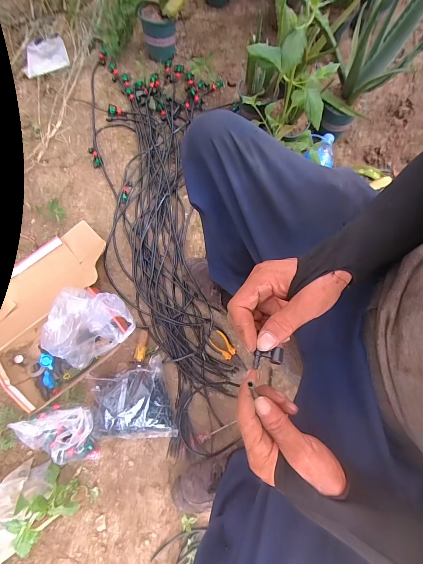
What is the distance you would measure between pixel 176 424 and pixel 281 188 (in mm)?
624

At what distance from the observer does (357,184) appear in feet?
1.220

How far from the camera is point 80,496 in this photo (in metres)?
0.687

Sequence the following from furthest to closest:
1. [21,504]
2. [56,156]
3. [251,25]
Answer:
[251,25] > [56,156] > [21,504]

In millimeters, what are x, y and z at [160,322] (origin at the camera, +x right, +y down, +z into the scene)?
(-140, 111, 757)

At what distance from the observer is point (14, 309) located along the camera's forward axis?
75.8 centimetres

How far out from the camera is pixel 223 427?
728mm

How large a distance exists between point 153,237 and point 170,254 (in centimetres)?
7.0

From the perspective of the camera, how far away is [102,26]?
3.208 feet

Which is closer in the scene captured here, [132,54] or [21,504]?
[21,504]

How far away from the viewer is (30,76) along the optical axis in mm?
1009

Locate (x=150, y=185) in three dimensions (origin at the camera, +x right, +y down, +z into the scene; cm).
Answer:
(-19.2, -30.2, 87.5)

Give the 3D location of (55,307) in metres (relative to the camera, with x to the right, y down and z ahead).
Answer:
(-0.333, 0.055, 0.597)

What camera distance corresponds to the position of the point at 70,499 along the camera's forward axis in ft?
2.215

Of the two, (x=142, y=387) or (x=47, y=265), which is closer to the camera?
(x=142, y=387)

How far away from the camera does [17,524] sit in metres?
0.556

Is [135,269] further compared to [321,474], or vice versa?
[135,269]

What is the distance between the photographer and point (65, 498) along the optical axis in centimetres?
67.4

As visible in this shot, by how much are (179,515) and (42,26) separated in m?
1.624

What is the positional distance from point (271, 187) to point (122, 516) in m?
0.818

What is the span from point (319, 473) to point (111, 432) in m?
0.599

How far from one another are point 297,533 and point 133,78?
1229 mm

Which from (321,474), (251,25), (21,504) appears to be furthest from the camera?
(251,25)
